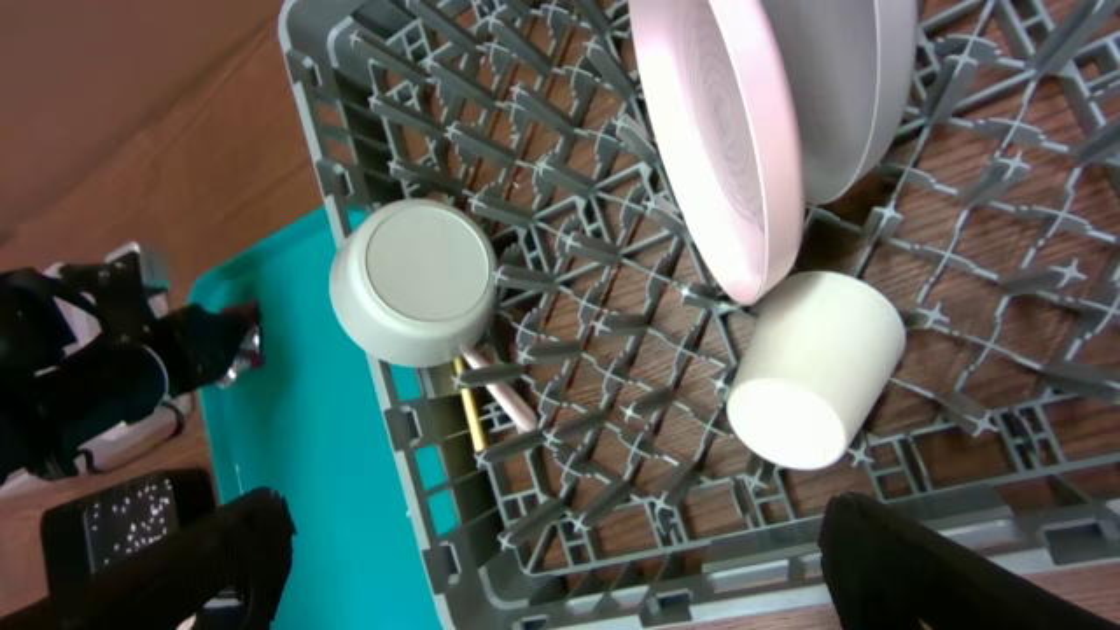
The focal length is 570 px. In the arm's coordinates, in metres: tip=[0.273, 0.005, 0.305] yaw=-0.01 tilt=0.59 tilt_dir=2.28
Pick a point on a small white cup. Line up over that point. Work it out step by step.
Small white cup: at (823, 356)
Where the gripper would land: (731, 379)
Error right in the picture ~ 0.046 m
Error up in the picture ~ 0.017 m
Picture right, in the arm's axes = (cos(yaw), sin(yaw)) = (cos(-0.01), sin(-0.01)) = (1.000, -0.010)
Picture up, in the arm's axes = (-sin(yaw), cos(yaw)) = (0.010, 1.000)
Move = error right * picture right + error up * picture up = 0.046 * (1.000, -0.010) + 0.017 * (0.010, 1.000) = (0.046, 0.017) m
Target = tip + move = (0.273, 0.005) + (0.046, 0.017) = (0.319, 0.022) m
Length of the move = sqrt(0.046**2 + 0.017**2) = 0.049 m
Already lined up (within 0.02 m)? 0.049 >= 0.02, so no
